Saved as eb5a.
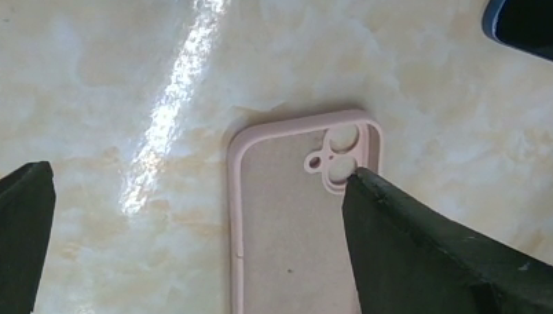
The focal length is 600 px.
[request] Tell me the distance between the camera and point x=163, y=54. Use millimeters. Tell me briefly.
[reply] Along the camera's viewing axis, point x=163, y=54 is 237 millimetres out.
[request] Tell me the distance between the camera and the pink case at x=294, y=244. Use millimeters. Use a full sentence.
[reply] The image puts the pink case at x=294, y=244 at a depth of 315 millimetres.
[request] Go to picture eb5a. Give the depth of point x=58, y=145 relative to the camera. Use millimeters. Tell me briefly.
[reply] The z-distance from the camera to point x=58, y=145 is 237 millimetres.
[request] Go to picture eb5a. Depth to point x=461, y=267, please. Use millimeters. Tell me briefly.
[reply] Point x=461, y=267 has a depth from the camera of 91 millimetres.
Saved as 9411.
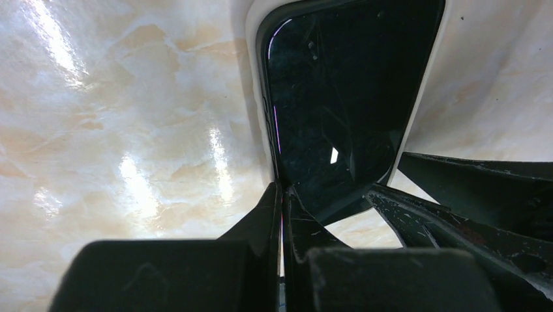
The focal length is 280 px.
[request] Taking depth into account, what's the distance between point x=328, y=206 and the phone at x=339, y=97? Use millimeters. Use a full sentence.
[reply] The segment joining point x=328, y=206 and the phone at x=339, y=97 has a length of 77 millimetres.
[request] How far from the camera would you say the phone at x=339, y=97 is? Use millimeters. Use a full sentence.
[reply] Measured from the camera, the phone at x=339, y=97 is 121 millimetres away.
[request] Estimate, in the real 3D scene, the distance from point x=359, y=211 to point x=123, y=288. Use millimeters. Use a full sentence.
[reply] A string stretched from point x=359, y=211 to point x=123, y=288 would measure 172 millimetres.
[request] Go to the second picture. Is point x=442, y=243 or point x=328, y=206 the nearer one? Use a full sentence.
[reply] Of point x=442, y=243 and point x=328, y=206, the one in front from the camera's view is point x=442, y=243.
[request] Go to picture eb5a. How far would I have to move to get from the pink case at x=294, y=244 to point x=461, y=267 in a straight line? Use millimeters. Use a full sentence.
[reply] The distance from the pink case at x=294, y=244 to point x=461, y=267 is 226 millimetres.
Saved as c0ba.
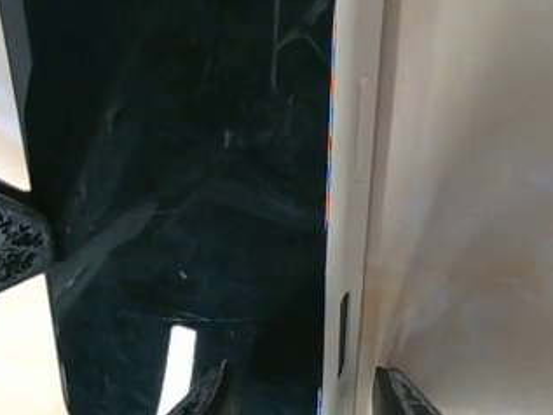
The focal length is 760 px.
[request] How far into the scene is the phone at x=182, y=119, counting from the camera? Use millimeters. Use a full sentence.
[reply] The distance from the camera to the phone at x=182, y=119 is 138 millimetres.
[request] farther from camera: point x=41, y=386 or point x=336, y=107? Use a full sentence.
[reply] Measured from the camera, the farther of point x=41, y=386 and point x=336, y=107 is point x=41, y=386.
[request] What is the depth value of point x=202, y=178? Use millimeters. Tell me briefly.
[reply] Along the camera's viewing axis, point x=202, y=178 is 140 millimetres out.
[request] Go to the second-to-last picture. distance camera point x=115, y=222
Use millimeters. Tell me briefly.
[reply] Looking through the camera, point x=115, y=222 is about 161 millimetres away.
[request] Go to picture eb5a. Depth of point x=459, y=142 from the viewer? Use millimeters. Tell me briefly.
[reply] The depth of point x=459, y=142 is 329 millimetres.
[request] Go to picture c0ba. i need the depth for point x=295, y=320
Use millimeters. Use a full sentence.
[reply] The distance from the camera to point x=295, y=320 comes out to 140 millimetres.
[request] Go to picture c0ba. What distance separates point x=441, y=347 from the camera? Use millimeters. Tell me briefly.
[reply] The camera sees point x=441, y=347 at a depth of 138 millimetres.
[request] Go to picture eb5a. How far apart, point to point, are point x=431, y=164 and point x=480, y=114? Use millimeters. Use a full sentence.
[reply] In the real scene, point x=431, y=164 and point x=480, y=114 are separated by 36 millimetres, point to point.
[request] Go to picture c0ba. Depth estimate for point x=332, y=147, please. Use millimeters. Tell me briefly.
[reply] The range from the camera to point x=332, y=147 is 125 millimetres.
